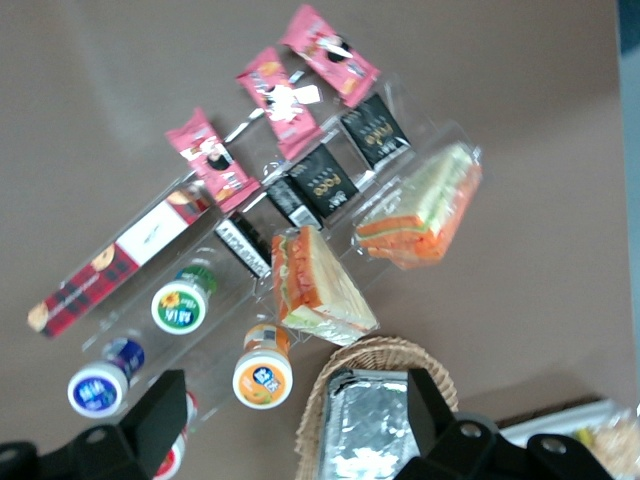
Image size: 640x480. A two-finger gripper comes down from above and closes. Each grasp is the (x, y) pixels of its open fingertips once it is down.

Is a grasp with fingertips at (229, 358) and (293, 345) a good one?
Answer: Yes

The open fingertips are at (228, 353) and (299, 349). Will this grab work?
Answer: Yes

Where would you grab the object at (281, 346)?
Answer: [[227, 363], [302, 369]]

